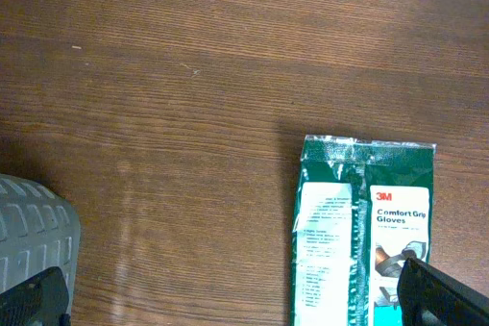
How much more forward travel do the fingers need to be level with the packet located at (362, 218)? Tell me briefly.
177 mm in the pointing direction.
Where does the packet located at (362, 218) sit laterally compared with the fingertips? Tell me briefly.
Maybe 132 mm to the right.
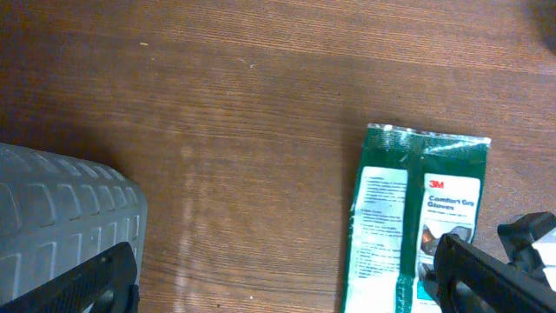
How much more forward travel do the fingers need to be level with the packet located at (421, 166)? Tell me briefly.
193 mm in the pointing direction.
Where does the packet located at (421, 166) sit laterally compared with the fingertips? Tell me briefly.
Maybe 153 mm to the right.
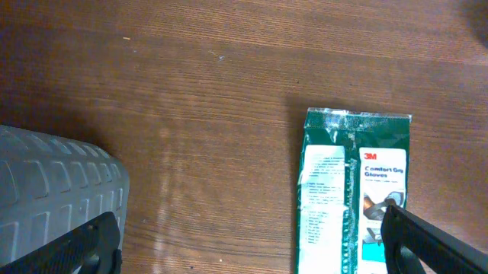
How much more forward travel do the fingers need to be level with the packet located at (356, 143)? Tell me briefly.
197 mm in the pointing direction.
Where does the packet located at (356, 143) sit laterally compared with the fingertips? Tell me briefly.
Maybe 137 mm to the right.
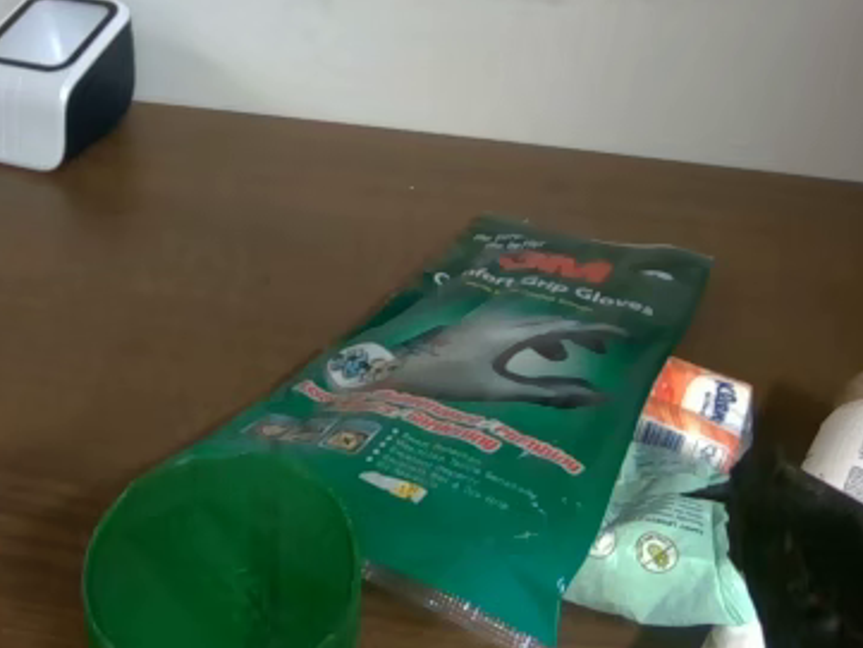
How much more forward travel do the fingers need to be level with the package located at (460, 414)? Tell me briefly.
155 mm in the pointing direction.
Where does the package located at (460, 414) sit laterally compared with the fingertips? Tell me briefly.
Maybe 43 mm to the right.
